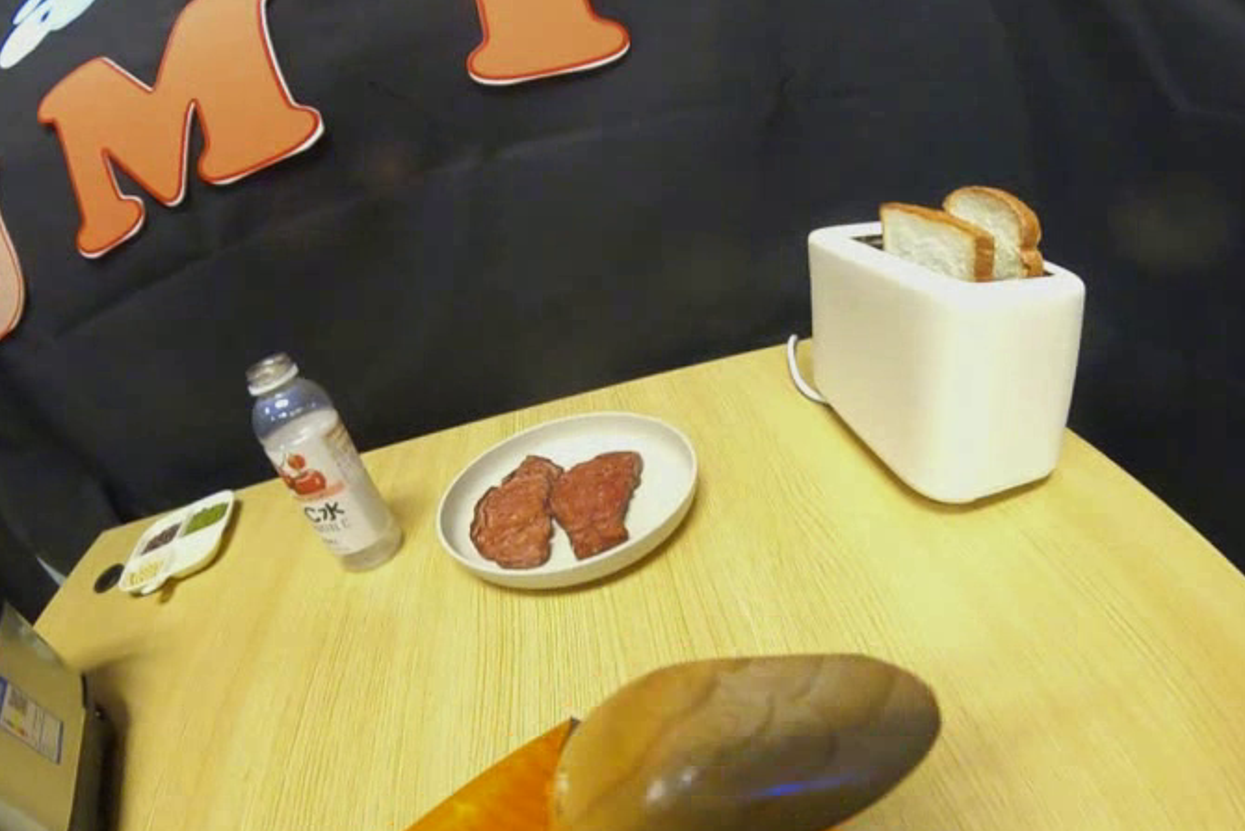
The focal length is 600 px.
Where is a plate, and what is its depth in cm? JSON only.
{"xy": [597, 432], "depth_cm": 50.2}
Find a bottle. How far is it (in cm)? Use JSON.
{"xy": [309, 447], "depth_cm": 38.6}
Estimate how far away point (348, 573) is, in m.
0.446
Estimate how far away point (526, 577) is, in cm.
36.4
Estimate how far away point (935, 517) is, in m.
0.332
